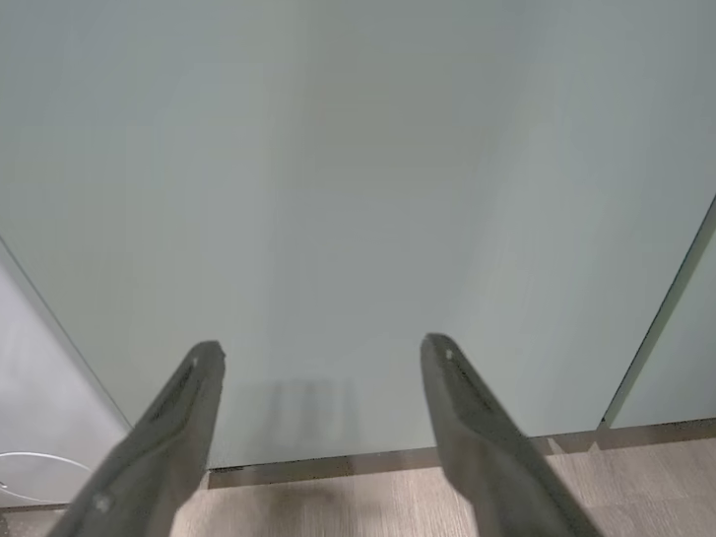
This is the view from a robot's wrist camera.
depth of pixel [130, 372]
(in mm)
Answer:
It's 328 mm away.
depth of pixel [260, 277]
(in mm)
Answer:
It's 287 mm away.
depth of pixel [469, 67]
(in mm)
Answer:
It's 225 mm away.
depth of pixel [544, 347]
(in mm)
Answer:
It's 376 mm away.
depth of pixel [199, 275]
(in mm)
Answer:
It's 279 mm away.
